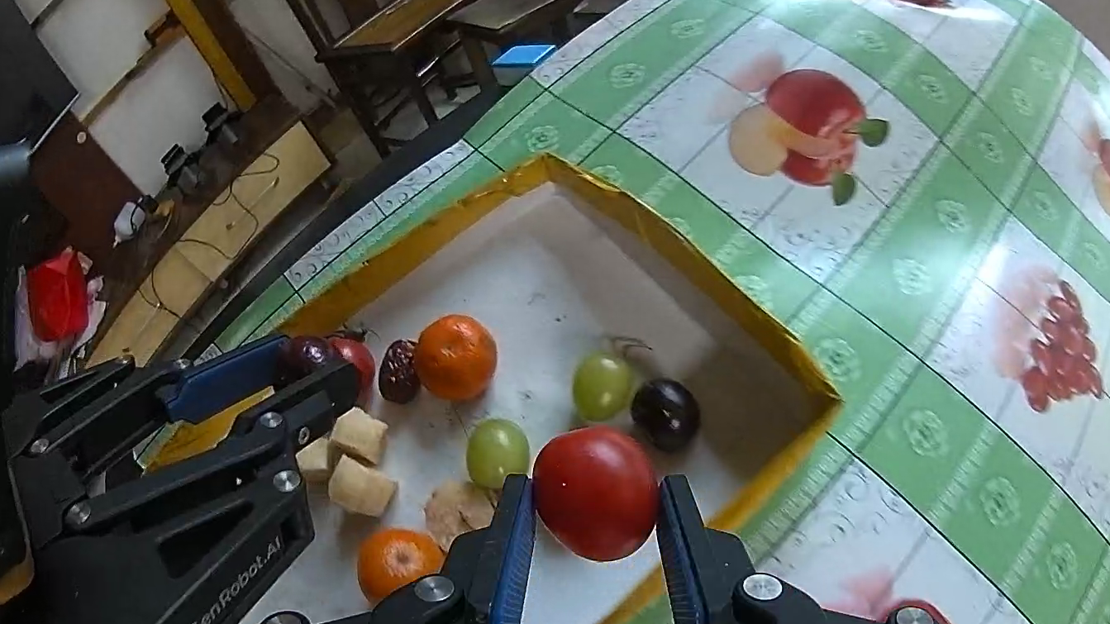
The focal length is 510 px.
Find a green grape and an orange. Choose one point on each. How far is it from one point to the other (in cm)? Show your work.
Green grape: pixel (497, 445), depth ≈ 19.0 cm
Orange: pixel (455, 351), depth ≈ 20.3 cm
Difference across the image ≈ 4.0 cm
Depth difference = 20.3 - 19.0 = 1.3 cm
Distance = sqrt(difference across the image^2 + depth difference^2) = sqrt(4.0^2 + 1.3^2) = 4.2 cm
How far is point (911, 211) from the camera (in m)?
0.226
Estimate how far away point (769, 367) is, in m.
0.184
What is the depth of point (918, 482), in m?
0.173
